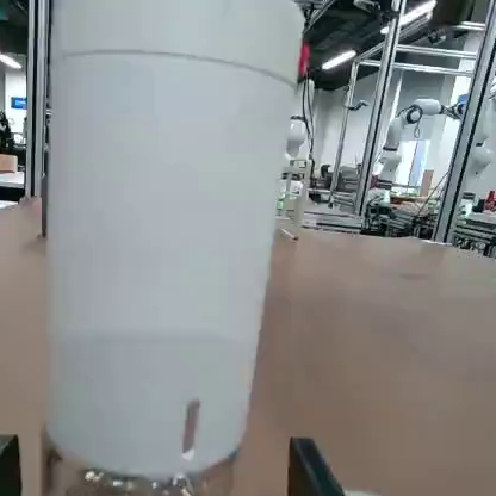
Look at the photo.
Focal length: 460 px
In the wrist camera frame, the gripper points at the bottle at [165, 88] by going up.
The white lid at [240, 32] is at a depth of 4 inches.
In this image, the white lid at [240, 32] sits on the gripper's right.
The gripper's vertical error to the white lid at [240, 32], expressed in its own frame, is 4 inches up.
